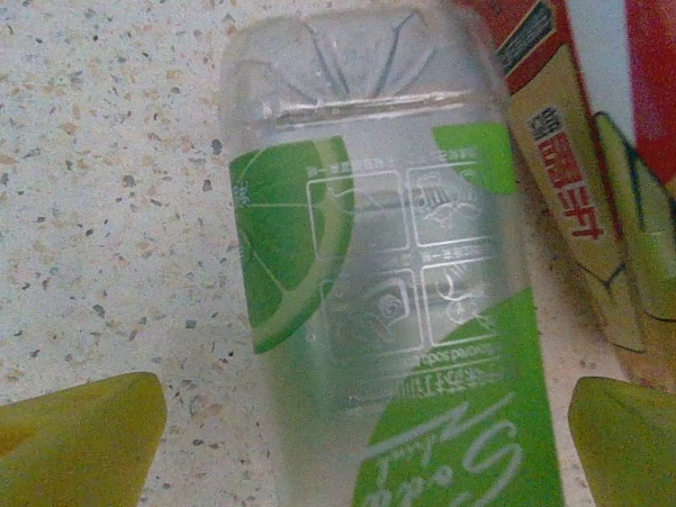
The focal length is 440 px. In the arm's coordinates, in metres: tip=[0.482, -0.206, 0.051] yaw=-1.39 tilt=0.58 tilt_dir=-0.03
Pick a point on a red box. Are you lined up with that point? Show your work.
Red box: pixel (607, 125)
Going straight down, the gripper lands at: (365, 397)
Gap right in the picture ≈ 0.047 m
Gap up in the picture ≈ 0.056 m
Picture right, in the arm's axes = (cos(yaw), sin(yaw)) = (cos(-1.39), sin(-1.39)) = (0.180, -0.984)
Picture up, in the arm's axes = (-sin(yaw), cos(yaw)) = (0.984, 0.180)
Move = gap right × picture right + gap up × picture up = 0.047 × (0.180, -0.984) + 0.056 × (0.984, 0.180) = (0.064, -0.036) m
Goal = tip + move = (0.482, -0.206) + (0.064, -0.036) = (0.546, -0.242) m
Distance to move = √(0.064² + (-0.036)²) = 0.073 m
Lined up (within 0.02 m)? 0.073 ≥ 0.02, so no
